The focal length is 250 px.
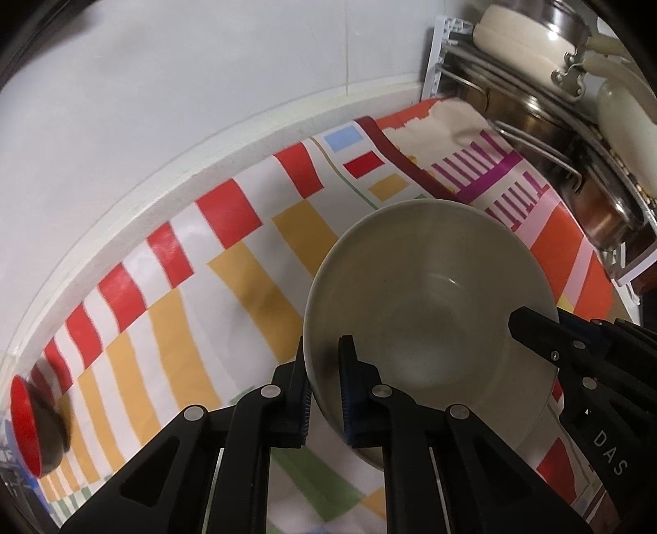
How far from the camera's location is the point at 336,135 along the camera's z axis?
219mm

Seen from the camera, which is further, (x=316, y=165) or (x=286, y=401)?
(x=316, y=165)

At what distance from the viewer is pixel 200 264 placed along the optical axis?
0.188 m

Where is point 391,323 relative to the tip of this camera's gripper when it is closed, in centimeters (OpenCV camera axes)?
(3.6, -1.0, 0.4)

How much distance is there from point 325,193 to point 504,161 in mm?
232

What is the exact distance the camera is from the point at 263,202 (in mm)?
203

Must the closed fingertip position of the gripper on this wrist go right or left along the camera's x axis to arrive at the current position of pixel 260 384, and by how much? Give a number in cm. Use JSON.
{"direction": "left", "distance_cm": 4.2}

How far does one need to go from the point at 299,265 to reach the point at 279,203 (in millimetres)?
62

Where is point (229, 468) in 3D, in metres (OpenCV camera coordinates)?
(-0.023, 0.045, 0.044)

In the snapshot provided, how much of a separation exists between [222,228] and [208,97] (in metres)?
0.115

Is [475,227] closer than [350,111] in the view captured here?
Yes

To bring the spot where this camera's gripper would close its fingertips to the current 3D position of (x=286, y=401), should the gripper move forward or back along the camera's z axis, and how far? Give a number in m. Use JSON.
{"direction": "back", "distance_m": 0.055}

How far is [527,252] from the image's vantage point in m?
0.100

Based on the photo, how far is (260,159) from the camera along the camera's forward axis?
0.207 meters

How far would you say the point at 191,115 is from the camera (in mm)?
152

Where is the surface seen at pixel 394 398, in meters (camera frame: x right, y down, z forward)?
(0.021, 0.037, 0.070)

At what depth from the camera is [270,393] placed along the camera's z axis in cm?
7.4

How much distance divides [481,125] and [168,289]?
36.9 centimetres

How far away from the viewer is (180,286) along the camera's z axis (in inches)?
7.13

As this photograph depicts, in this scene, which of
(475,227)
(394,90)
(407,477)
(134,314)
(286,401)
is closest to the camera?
(407,477)

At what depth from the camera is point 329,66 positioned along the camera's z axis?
7.27 inches

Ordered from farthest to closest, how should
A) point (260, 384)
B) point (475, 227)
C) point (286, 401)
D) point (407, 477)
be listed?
point (260, 384)
point (475, 227)
point (286, 401)
point (407, 477)

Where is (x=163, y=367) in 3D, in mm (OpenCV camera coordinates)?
(-122, 66, 154)

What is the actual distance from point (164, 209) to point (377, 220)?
0.593 ft

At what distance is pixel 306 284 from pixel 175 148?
162mm

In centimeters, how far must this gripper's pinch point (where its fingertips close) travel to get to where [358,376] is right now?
5.0

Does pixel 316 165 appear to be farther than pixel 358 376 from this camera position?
Yes
